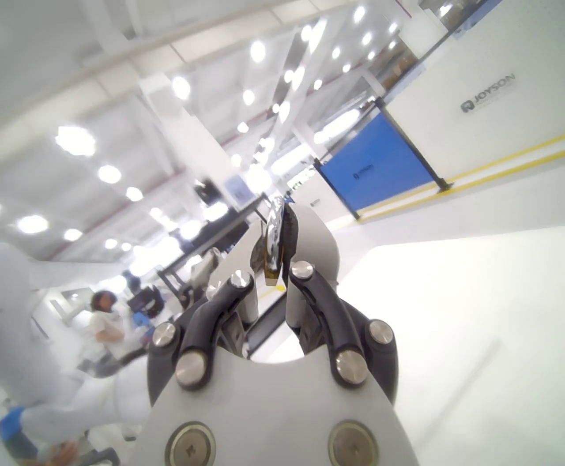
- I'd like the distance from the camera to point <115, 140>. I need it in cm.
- 392.3 cm
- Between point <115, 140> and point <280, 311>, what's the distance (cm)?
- 458.1 cm
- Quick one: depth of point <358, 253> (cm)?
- 241.9 cm
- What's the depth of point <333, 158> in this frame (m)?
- 2.924 m
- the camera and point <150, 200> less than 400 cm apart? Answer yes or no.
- no
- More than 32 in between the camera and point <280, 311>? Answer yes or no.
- yes
